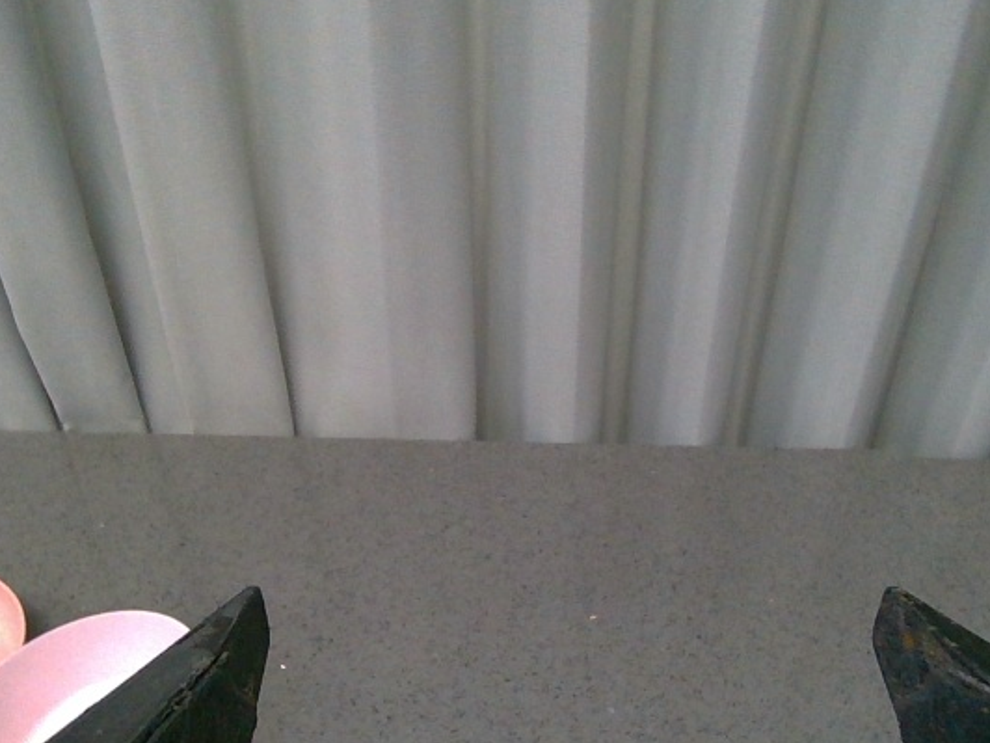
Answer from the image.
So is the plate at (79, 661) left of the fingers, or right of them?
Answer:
Left
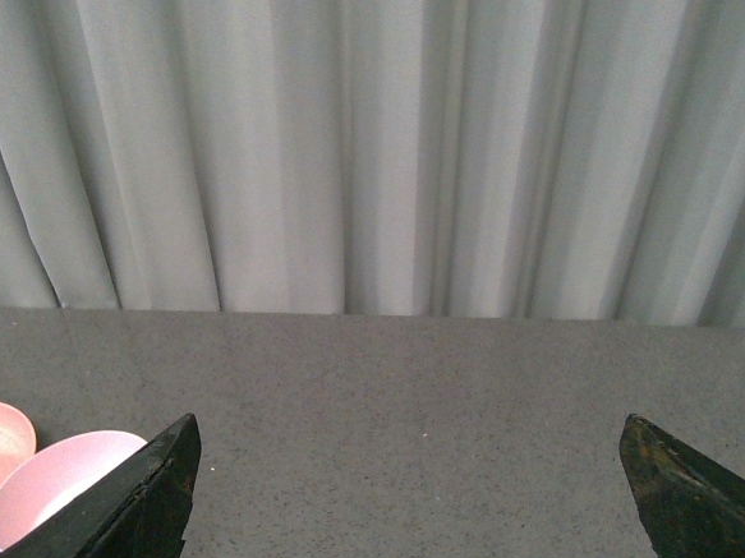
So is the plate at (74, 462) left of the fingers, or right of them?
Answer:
Left
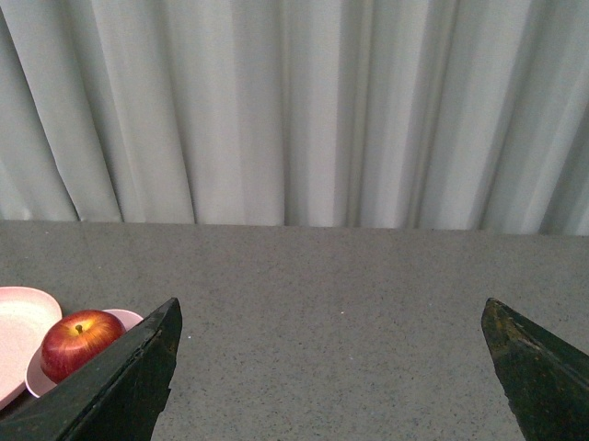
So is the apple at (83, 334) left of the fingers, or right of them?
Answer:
Left
